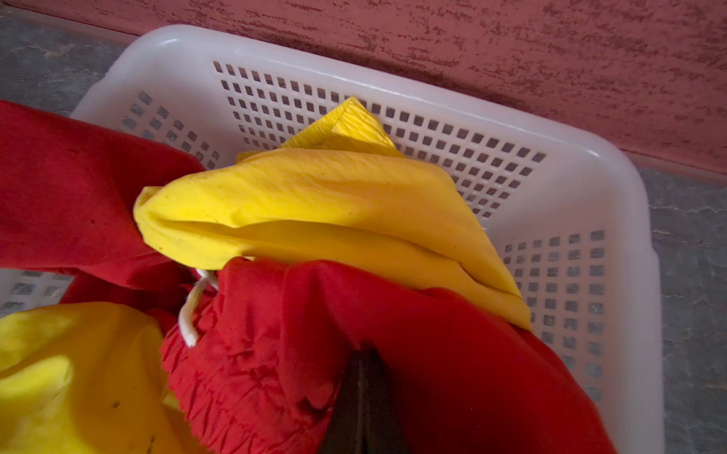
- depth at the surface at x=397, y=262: 12.4 cm
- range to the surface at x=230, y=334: 9.9 cm
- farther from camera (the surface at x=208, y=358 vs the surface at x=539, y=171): the surface at x=539, y=171
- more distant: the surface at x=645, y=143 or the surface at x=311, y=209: the surface at x=645, y=143
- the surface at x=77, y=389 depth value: 11.0 cm
